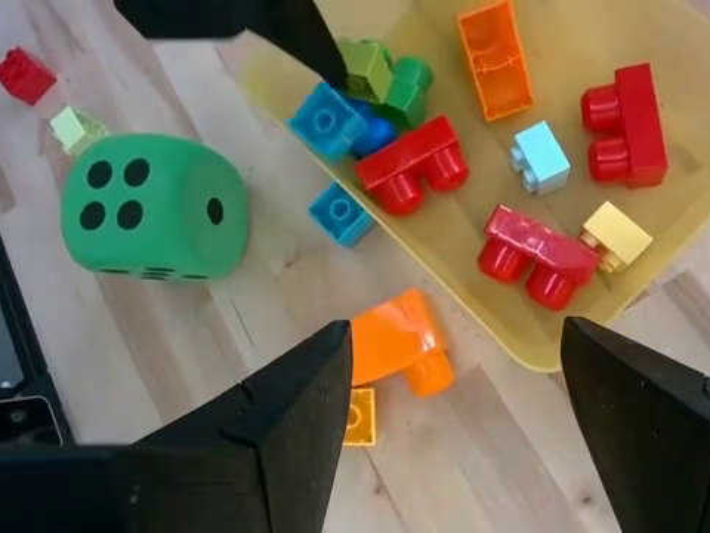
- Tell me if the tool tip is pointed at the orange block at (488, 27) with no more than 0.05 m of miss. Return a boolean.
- False
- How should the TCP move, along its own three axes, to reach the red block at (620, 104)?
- Right by 0.099 m, up by 0.045 m, forward by 0.188 m.
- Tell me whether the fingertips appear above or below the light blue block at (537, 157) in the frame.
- Below.
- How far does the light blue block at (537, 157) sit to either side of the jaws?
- Right by 0.054 m.
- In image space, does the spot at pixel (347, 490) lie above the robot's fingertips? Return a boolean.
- False.
